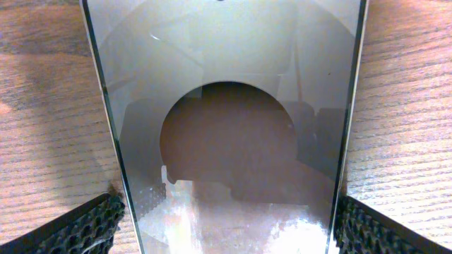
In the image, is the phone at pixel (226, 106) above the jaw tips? yes
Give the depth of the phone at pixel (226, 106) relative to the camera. 2.8 in
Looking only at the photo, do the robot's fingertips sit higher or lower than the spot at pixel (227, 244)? higher
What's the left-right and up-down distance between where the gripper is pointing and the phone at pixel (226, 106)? 0.0 in to the right; 1.8 in up
